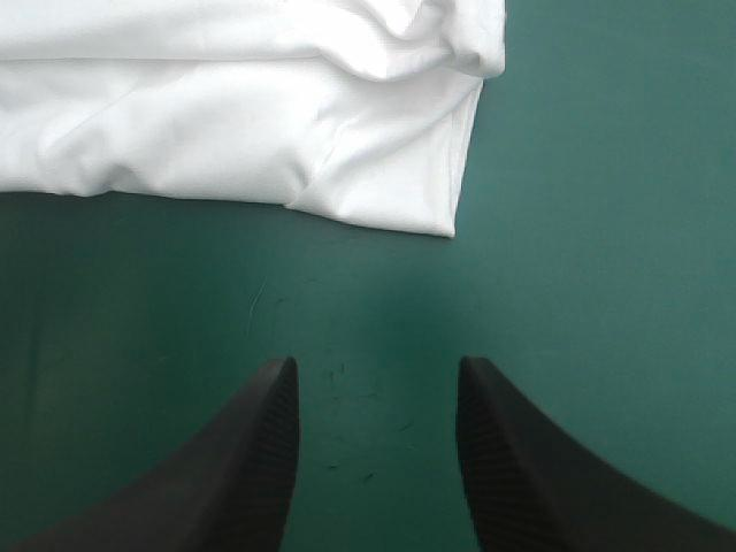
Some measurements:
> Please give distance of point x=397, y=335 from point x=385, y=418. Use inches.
approximately 1.7 inches
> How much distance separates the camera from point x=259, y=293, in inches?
approximately 11.8 inches
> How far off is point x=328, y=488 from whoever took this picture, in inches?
approximately 11.5 inches
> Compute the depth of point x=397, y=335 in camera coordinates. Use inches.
approximately 11.5 inches
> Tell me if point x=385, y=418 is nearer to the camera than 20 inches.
yes
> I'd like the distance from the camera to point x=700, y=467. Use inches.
approximately 10.9 inches
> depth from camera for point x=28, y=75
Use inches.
approximately 11.9 inches
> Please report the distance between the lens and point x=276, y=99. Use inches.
approximately 10.7 inches
